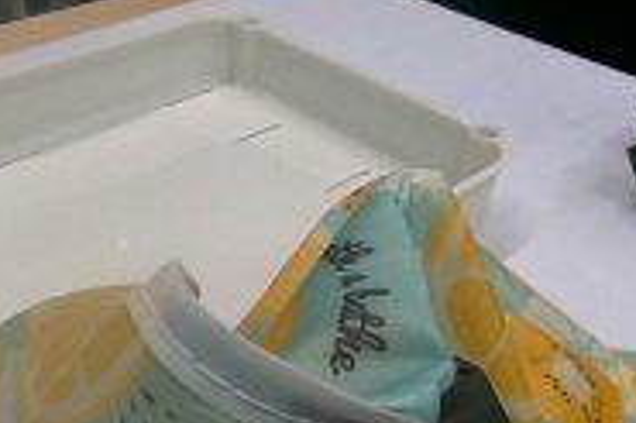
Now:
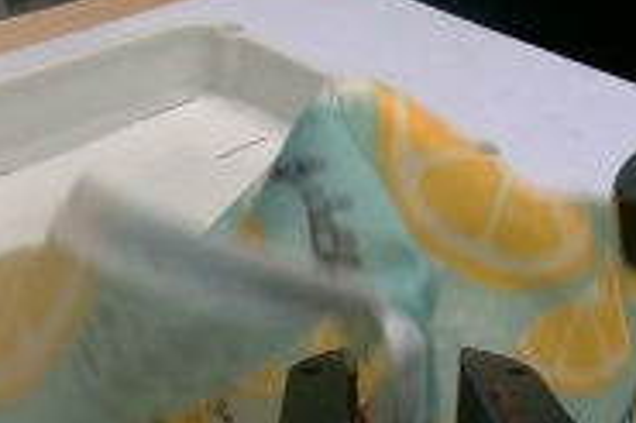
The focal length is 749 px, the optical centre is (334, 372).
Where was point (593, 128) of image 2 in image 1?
[592, 120]
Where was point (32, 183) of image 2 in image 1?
[62, 163]
